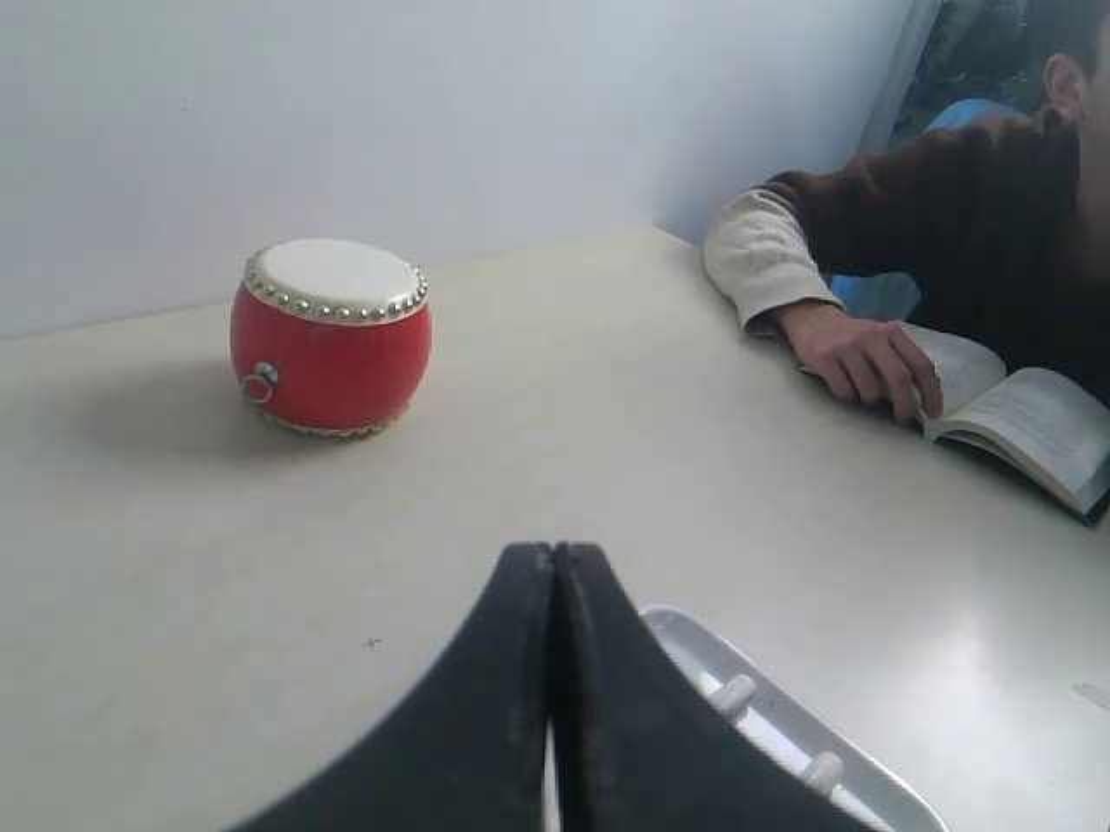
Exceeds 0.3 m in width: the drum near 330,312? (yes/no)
No

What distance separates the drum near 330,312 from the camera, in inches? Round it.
That's 21 in.

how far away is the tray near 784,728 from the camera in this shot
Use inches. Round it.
It's about 18 in away.

